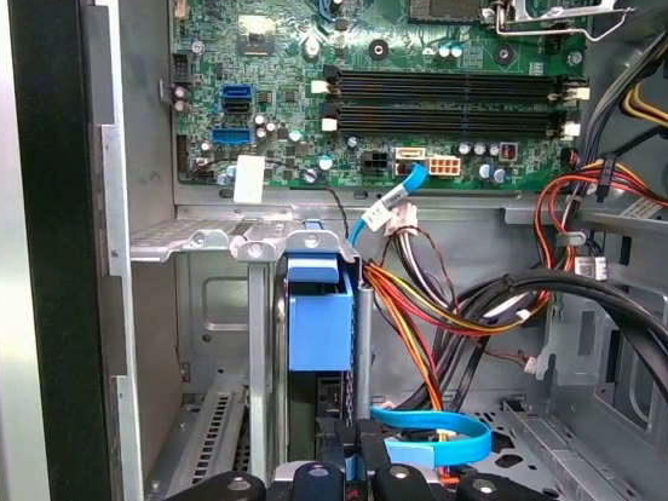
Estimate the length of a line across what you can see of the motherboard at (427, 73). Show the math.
True span ≈ 24.2 cm
Edges: (172, 73), (581, 73)
Span in pixels = 581 - 172 = 409 px
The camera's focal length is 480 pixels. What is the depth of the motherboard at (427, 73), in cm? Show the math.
Distance from the camera = focal length * true span / span in pixels = 480 * 24.2 / 409 = 28.4 cm
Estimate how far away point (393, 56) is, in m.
0.28
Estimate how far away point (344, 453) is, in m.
0.13
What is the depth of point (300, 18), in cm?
27.5
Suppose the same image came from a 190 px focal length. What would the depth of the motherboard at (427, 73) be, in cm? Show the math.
Distance from the camera = focal length * true span / span in pixels = 190 * 24.2 / 409 = 11.2 cm
